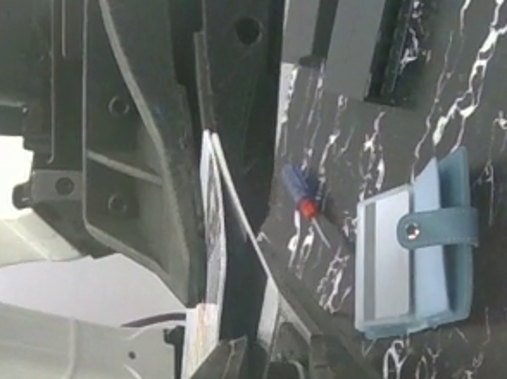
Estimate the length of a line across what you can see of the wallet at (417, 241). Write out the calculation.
Actual size ≈ 10.3 cm
Edge pixels: (417, 174), (417, 331)
Size in the image = 331 - 174 = 157 px
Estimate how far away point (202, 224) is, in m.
0.17
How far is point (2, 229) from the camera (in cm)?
37.3
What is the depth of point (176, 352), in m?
0.61
